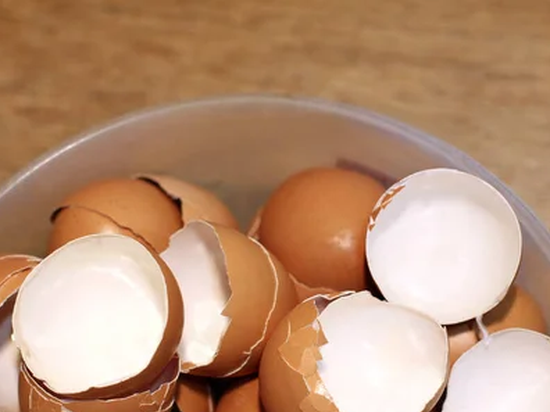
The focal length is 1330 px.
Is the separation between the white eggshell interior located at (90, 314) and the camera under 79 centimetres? yes
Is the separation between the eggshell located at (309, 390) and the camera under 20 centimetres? no
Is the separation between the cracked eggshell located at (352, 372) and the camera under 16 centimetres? no
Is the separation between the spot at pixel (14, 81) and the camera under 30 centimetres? no
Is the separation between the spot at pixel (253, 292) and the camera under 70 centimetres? yes
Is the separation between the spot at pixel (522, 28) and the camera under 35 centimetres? no
